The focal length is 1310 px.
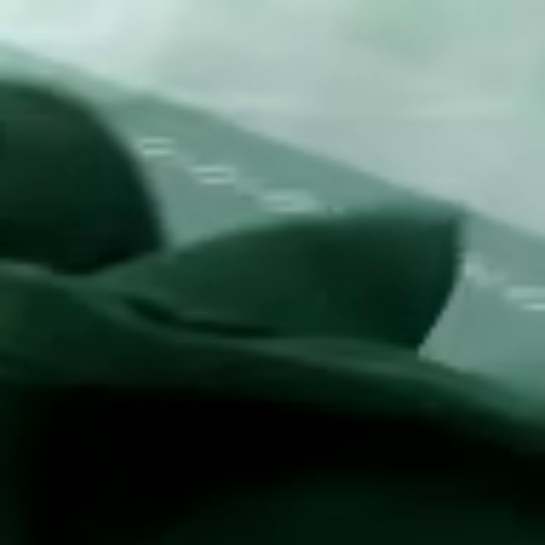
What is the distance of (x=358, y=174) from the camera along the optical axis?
0.467 metres

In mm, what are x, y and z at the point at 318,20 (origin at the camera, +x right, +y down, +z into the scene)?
(16, -91, 486)

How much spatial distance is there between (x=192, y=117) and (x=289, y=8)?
0.054m

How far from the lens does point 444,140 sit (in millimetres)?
454

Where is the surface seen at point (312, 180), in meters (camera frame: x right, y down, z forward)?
(0.014, -0.033, 0.474)

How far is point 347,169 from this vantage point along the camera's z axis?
18.49 inches

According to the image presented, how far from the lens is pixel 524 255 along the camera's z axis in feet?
1.418

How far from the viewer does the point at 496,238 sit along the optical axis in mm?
438

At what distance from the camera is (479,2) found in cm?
45.7

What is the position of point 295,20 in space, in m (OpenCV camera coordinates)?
(0.008, -0.092, 0.490)

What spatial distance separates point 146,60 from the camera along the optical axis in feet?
1.710

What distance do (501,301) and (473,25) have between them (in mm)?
96

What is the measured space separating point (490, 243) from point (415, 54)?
74 mm

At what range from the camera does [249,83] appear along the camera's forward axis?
1.626 ft

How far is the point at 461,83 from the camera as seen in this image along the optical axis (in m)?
0.454

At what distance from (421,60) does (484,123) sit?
34 mm

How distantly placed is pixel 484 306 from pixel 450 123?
0.066 metres
